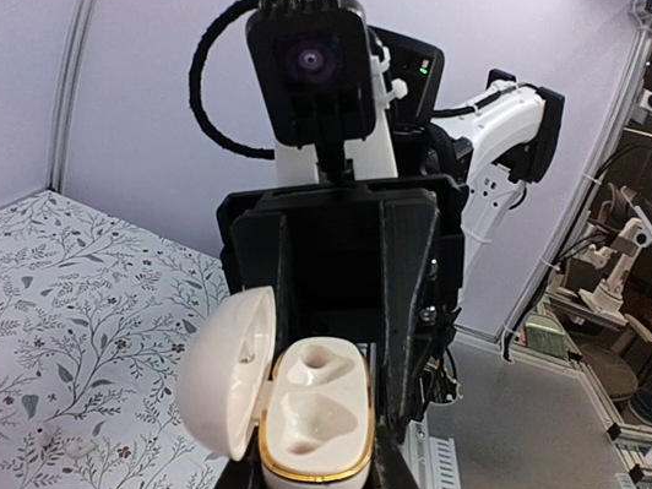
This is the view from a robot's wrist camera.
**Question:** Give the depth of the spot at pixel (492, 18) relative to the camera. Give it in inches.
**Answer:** 23 inches.

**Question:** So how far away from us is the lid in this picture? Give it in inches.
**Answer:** 3 inches.

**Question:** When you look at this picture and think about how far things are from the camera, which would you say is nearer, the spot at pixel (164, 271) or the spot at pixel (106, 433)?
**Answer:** The spot at pixel (106, 433).

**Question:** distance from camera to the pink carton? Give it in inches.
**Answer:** Not in the image.

